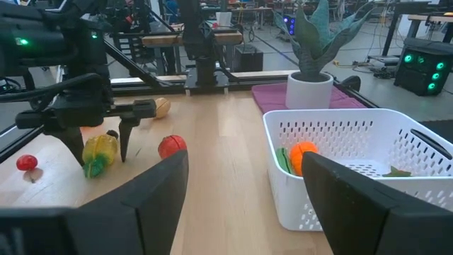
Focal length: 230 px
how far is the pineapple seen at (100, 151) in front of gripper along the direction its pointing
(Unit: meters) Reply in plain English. To be level with the pineapple seen at (100, 151), the gripper must still advance 0.221 meters.
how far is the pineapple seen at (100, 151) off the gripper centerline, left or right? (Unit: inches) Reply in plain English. The lateral move that lines the hand up with the pineapple seen at (100, 151) is 8.1 inches left.
